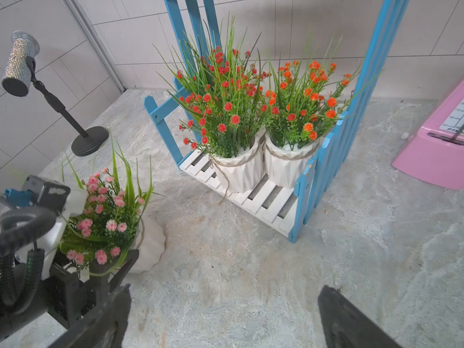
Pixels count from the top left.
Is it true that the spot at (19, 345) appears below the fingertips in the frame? yes
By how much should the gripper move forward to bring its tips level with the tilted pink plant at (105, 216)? approx. 164 millimetres
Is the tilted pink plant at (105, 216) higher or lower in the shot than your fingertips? higher
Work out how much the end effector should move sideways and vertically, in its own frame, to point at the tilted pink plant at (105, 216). left by 172 millimetres, then down by 77 millimetres
